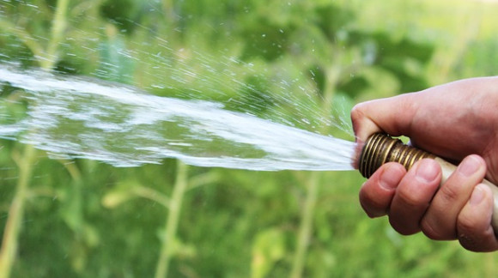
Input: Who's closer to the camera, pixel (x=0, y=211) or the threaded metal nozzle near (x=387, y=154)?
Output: the threaded metal nozzle near (x=387, y=154)
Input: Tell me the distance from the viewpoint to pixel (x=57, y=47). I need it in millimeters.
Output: around 795 mm
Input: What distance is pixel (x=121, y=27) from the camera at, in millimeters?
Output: around 854 mm
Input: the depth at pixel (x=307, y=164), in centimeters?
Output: around 60.8 cm
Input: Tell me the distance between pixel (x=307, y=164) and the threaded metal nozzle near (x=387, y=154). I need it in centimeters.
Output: around 4.4 cm
